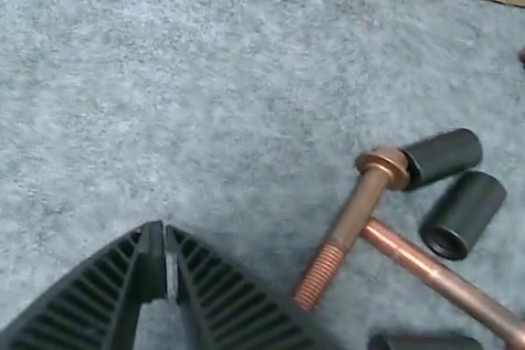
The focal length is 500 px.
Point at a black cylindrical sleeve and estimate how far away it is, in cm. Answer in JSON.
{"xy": [461, 213], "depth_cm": 18.7}
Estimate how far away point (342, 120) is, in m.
0.22
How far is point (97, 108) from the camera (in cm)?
19.8
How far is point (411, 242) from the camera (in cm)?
18.7
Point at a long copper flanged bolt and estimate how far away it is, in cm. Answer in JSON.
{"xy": [342, 234], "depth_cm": 18.1}
